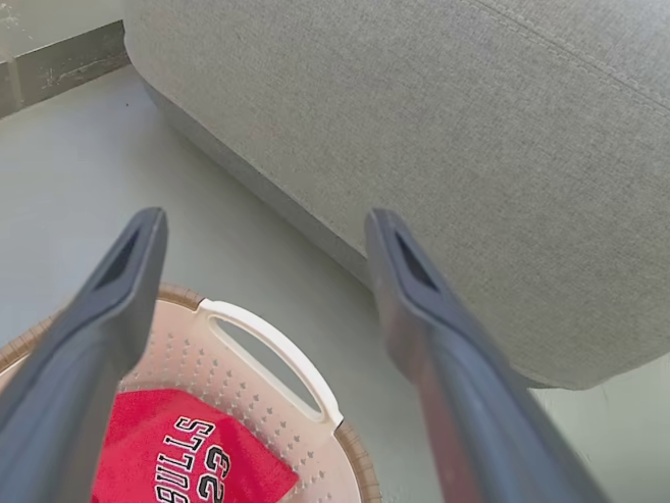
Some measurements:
the spot at pixel (206, 317) to the spot at pixel (84, 437) depth separation: 25 centimetres
the spot at pixel (102, 89) z distance from camera: 58 centimetres
measured distance the spot at pixel (84, 437) to the spot at pixel (102, 89): 63 centimetres
range to the spot at pixel (79, 434): 6 centimetres
